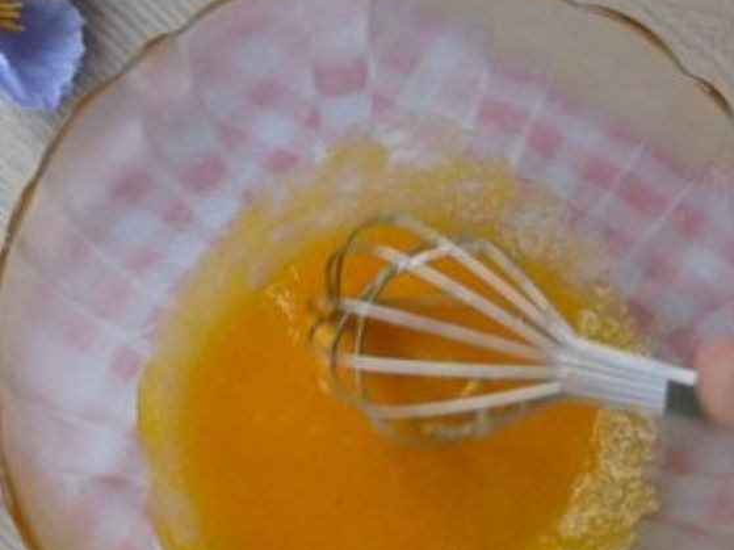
How far should the jaws open to grab the whisk?
54mm
